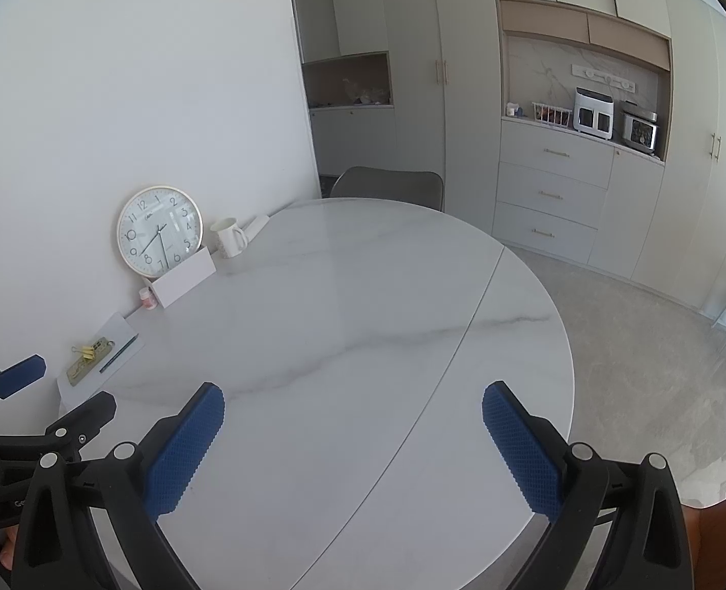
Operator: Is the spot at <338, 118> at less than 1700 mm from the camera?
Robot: No
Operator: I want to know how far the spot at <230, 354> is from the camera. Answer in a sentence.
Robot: The camera is separated from the spot at <230, 354> by 585 mm.
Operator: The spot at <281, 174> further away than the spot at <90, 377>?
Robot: Yes
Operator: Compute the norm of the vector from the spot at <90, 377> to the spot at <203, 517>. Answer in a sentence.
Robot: A string stretched from the spot at <90, 377> to the spot at <203, 517> would measure 493 mm.
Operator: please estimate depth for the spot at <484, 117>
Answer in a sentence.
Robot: From the viewpoint of this photo, the spot at <484, 117> is 1716 mm away.
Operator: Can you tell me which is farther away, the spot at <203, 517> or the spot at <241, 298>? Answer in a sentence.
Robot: Given the spot at <203, 517> and the spot at <241, 298>, the farther one from the lens is the spot at <241, 298>.
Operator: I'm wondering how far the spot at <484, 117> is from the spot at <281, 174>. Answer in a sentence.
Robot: Measured in 3D, the distance from the spot at <281, 174> to the spot at <484, 117> is 1461 mm.
